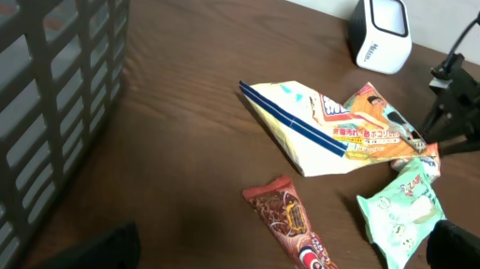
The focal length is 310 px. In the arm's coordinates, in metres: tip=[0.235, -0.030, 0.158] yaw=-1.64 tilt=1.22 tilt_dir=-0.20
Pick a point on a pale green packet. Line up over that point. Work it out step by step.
Pale green packet: pixel (403, 212)
Spot straight below the gripper: below the image
Error right in the image: about 0.174 m
Error up in the image: about 0.102 m
Image right, in the arm's axes = (cos(yaw), sin(yaw)) = (cos(-1.64), sin(-1.64)) = (-0.069, -0.998)
Image up, in the arm's axes = (-sin(yaw), cos(yaw)) = (0.998, -0.069)
Move = error right * image right + error up * image up = 0.174 * (-0.069, -0.998) + 0.102 * (0.998, -0.069) = (0.090, -0.181) m
Goal = tip + move = (0.235, -0.030) + (0.090, -0.181) = (0.325, -0.211) m
Distance to move = sqrt(0.090^2 + (-0.181)^2) = 0.202 m
Lined up before moving (within 0.02 m)? 0.202 >= 0.02, so no
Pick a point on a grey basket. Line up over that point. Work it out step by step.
Grey basket: pixel (53, 2)
Spot straight below the gripper: below the image
Error right in the image: about -0.099 m
Error up in the image: about 0.076 m
Image right, in the arm's axes = (cos(yaw), sin(yaw)) = (cos(-1.64), sin(-1.64)) = (-0.069, -0.998)
Image up, in the arm's axes = (-sin(yaw), cos(yaw)) = (0.998, -0.069)
Move = error right * image right + error up * image up = -0.099 * (-0.069, -0.998) + 0.076 * (0.998, -0.069) = (0.083, 0.094) m
Goal = tip + move = (0.235, -0.030) + (0.083, 0.094) = (0.318, 0.064) m
Distance to move = sqrt(0.083^2 + 0.094^2) = 0.125 m
Lined up before moving (within 0.02 m)? 0.125 >= 0.02, so no
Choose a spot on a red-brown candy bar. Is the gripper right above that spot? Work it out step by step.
Red-brown candy bar: pixel (274, 199)
Spot straight below the gripper: below the image
Error right in the image: about 0.045 m
Error up in the image: about 0.098 m
Image right, in the arm's axes = (cos(yaw), sin(yaw)) = (cos(-1.64), sin(-1.64)) = (-0.069, -0.998)
Image up, in the arm's axes = (-sin(yaw), cos(yaw)) = (0.998, -0.069)
Move = error right * image right + error up * image up = 0.045 * (-0.069, -0.998) + 0.098 * (0.998, -0.069) = (0.095, -0.052) m
Goal = tip + move = (0.235, -0.030) + (0.095, -0.052) = (0.330, -0.082) m
Distance to move = sqrt(0.095^2 + (-0.052)^2) = 0.108 m
Lined up (within 0.02 m)? 0.108 >= 0.02, so no
